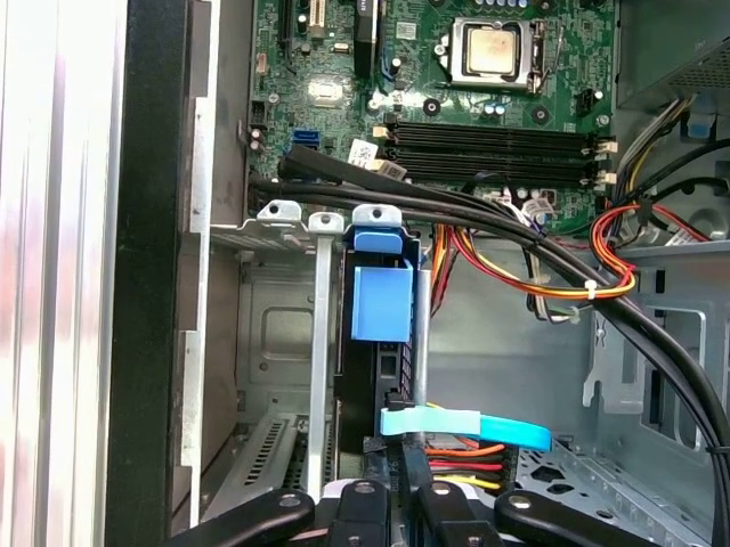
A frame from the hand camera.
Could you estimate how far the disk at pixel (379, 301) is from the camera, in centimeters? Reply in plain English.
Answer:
The estimated depth of the disk at pixel (379, 301) from the camera is 16.1 centimeters.
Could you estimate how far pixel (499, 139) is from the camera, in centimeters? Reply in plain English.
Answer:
The estimated depth of pixel (499, 139) from the camera is 29.8 centimeters.
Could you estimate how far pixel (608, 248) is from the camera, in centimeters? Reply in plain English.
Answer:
The estimated depth of pixel (608, 248) from the camera is 29.2 centimeters.
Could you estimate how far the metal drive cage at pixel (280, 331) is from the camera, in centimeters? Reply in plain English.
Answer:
The estimated depth of the metal drive cage at pixel (280, 331) from the camera is 31.1 centimeters.
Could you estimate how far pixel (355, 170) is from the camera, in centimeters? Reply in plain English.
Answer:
The estimated depth of pixel (355, 170) from the camera is 23.1 centimeters.
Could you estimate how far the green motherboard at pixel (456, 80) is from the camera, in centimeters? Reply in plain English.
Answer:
The estimated depth of the green motherboard at pixel (456, 80) from the camera is 30.0 centimeters.
